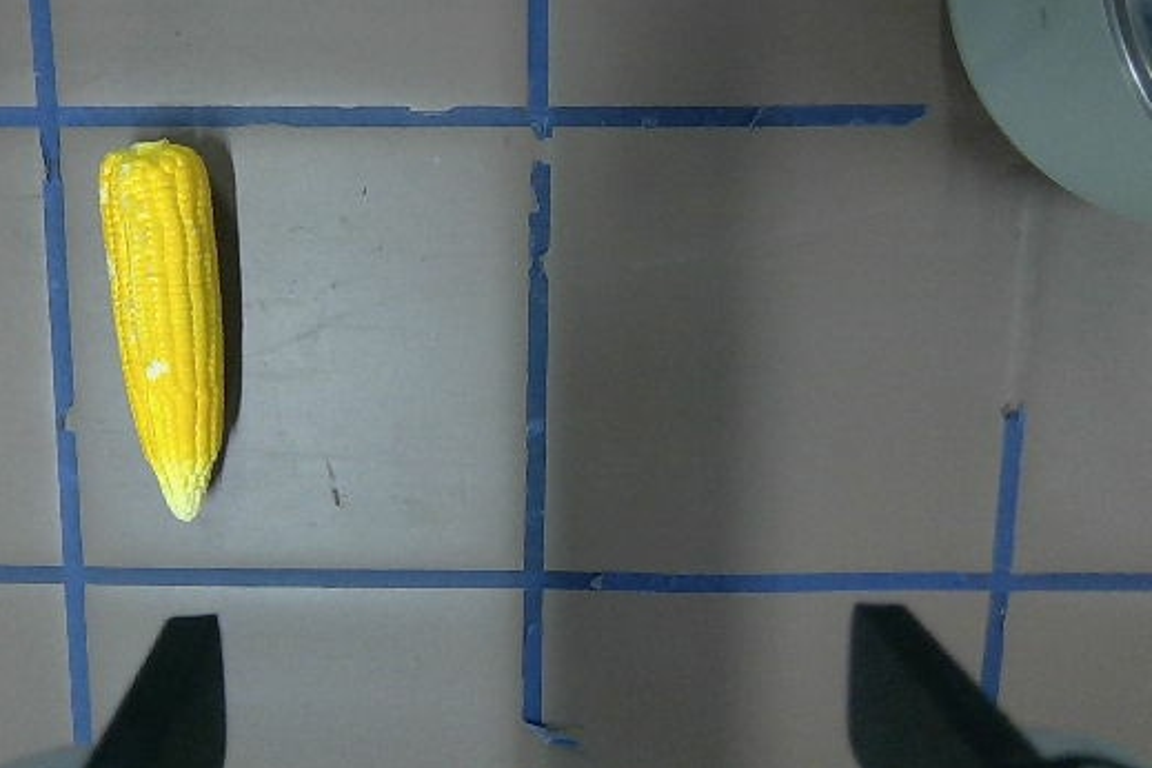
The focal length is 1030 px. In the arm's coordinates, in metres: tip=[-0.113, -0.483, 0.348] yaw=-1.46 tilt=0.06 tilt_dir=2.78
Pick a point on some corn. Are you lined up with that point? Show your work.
Corn: at (158, 223)
Spot straight below the gripper: (491, 273)
Offset right in the image ≈ -0.151 m
Offset up in the image ≈ 0.030 m
Image right, in the arm's axes = (cos(yaw), sin(yaw)) = (cos(-1.46), sin(-1.46)) = (0.111, -0.994)
Image up, in the arm's axes = (-sin(yaw), cos(yaw)) = (0.994, 0.111)
Move = offset right * image right + offset up * image up = -0.151 * (0.111, -0.994) + 0.030 * (0.994, 0.111) = (0.013, 0.153) m
Goal = tip + move = (-0.113, -0.483) + (0.013, 0.153) = (-0.100, -0.330) m
Length of the move = sqrt(0.013^2 + 0.153^2) = 0.154 m
Lined up (within 0.02 m)? 0.154 >= 0.02, so no
